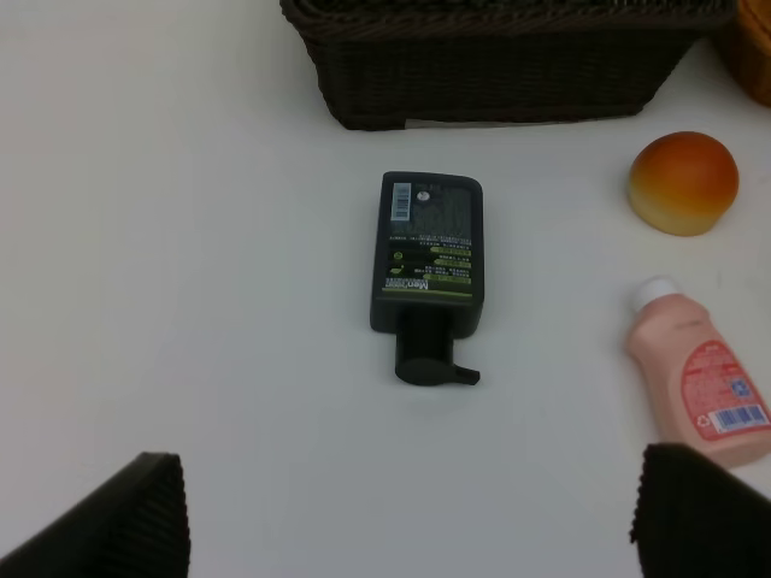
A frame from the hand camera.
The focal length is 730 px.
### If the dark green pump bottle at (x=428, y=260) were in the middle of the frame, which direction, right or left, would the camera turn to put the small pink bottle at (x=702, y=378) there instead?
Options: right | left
right

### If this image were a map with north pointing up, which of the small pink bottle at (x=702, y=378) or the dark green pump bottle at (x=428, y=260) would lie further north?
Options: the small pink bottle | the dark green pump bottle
the dark green pump bottle

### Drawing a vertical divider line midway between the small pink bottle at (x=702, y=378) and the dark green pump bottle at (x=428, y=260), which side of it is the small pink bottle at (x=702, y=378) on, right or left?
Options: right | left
right

